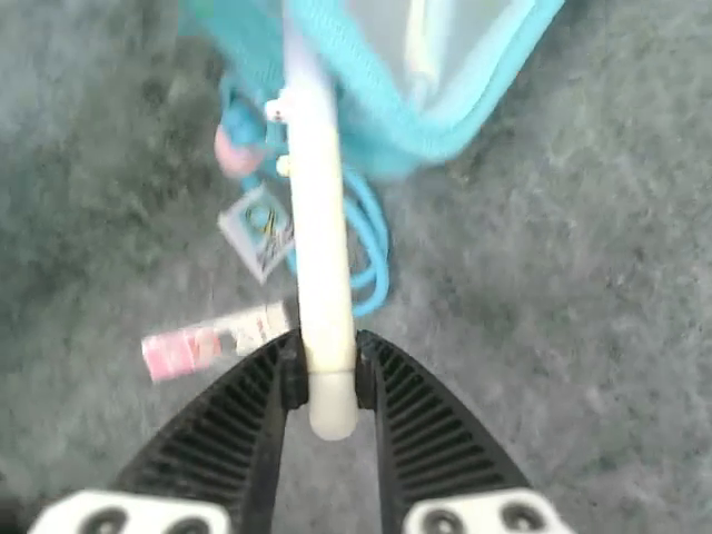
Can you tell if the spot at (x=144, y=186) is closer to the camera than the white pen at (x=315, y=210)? no
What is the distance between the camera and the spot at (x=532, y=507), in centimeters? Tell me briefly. The estimated depth of the spot at (x=532, y=507) from the camera is 7.5 cm.
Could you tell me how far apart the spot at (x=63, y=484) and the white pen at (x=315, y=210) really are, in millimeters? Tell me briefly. The Euclidean distance from the spot at (x=63, y=484) to the white pen at (x=315, y=210) measures 186 mm.
